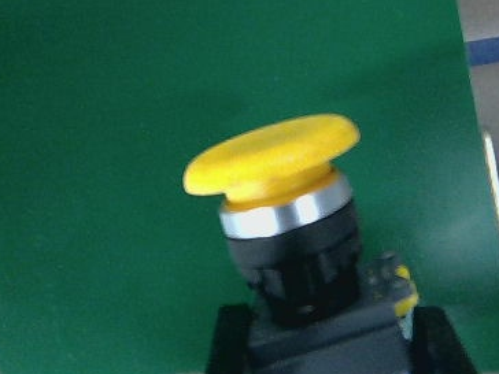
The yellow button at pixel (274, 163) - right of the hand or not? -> No
